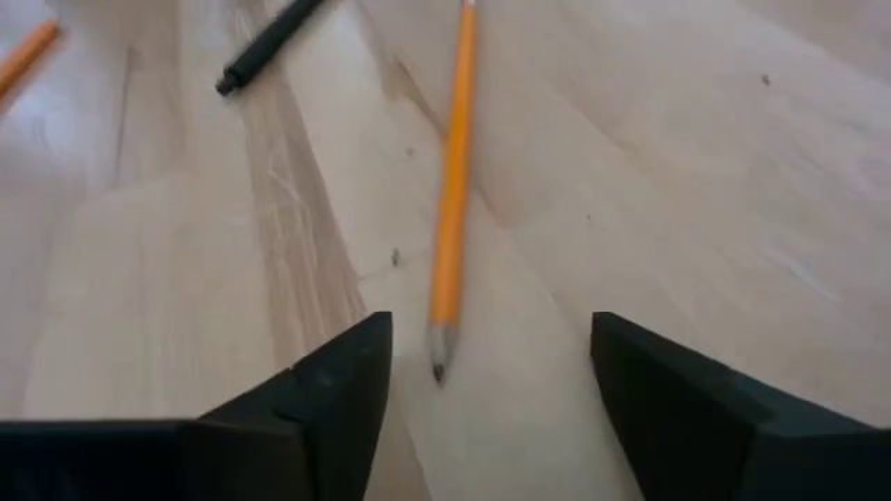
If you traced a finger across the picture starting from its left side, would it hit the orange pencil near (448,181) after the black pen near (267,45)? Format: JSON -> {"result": "yes"}
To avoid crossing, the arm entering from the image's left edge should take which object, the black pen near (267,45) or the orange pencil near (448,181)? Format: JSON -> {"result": "the black pen"}
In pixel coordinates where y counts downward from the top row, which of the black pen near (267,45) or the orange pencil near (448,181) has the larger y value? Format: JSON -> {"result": "the orange pencil"}
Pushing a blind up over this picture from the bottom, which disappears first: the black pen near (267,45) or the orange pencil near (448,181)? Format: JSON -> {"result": "the orange pencil"}
